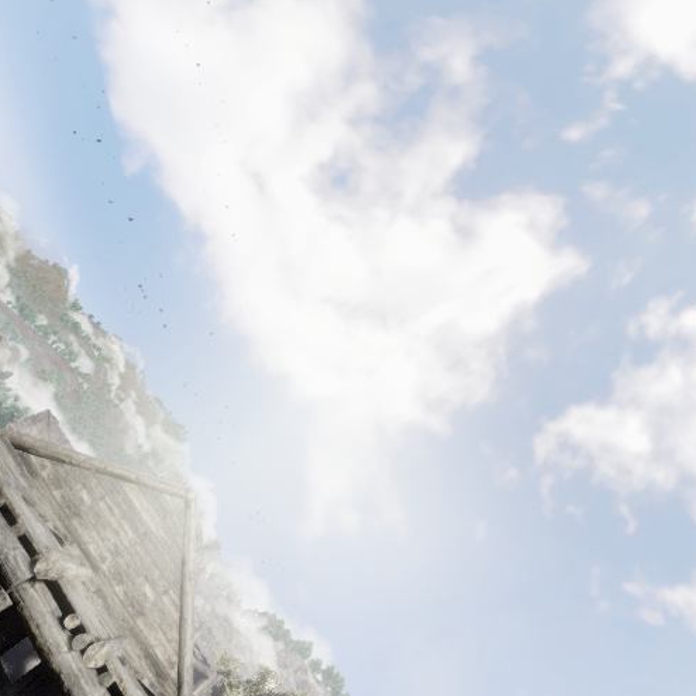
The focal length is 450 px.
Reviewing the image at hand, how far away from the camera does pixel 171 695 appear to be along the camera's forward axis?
9.40 m

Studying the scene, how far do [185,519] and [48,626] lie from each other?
4379mm

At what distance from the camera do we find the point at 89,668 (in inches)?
297

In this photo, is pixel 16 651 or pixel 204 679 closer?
pixel 16 651

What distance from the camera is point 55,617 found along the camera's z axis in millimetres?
7872

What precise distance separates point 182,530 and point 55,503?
3.24m

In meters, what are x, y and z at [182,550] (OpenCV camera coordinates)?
(-4.40, 5.39, 11.34)

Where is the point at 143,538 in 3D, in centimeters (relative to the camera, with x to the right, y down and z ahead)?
(-537, 503, 1118)

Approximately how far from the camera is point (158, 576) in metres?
10.8

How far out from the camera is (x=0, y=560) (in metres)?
7.83

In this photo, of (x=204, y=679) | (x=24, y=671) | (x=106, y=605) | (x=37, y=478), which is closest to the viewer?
(x=106, y=605)

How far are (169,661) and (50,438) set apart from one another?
35374 millimetres

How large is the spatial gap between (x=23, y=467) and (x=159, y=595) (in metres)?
4.78

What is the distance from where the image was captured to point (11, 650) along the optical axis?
729 inches

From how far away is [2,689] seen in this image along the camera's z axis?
822 cm

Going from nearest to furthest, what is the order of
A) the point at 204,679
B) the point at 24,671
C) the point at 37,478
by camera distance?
the point at 37,478 < the point at 24,671 < the point at 204,679

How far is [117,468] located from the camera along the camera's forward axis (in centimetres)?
1194

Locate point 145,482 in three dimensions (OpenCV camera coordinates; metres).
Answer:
(-5.63, 3.79, 12.00)

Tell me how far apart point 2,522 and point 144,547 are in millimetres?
3602

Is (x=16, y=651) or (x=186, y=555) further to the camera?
(x=16, y=651)

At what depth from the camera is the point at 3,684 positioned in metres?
8.28

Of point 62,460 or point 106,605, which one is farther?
point 62,460

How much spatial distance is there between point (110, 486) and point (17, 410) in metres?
41.5
